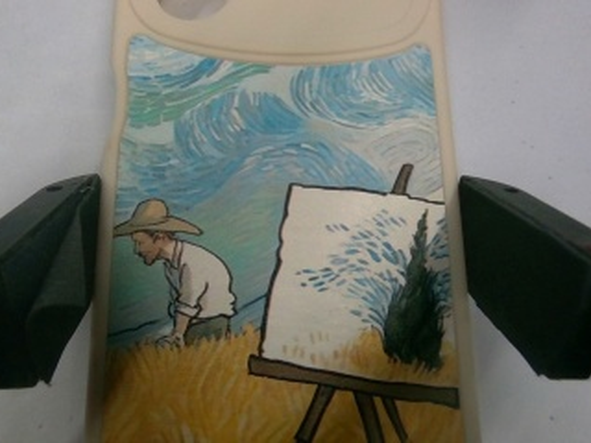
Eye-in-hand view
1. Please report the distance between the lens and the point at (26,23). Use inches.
4.0 inches
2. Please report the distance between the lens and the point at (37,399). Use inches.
3.4 inches
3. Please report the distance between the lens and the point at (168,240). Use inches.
3.1 inches
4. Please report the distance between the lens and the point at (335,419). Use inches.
2.9 inches
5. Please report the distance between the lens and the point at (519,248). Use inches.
3.0 inches
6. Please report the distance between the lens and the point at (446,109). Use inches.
4.1 inches
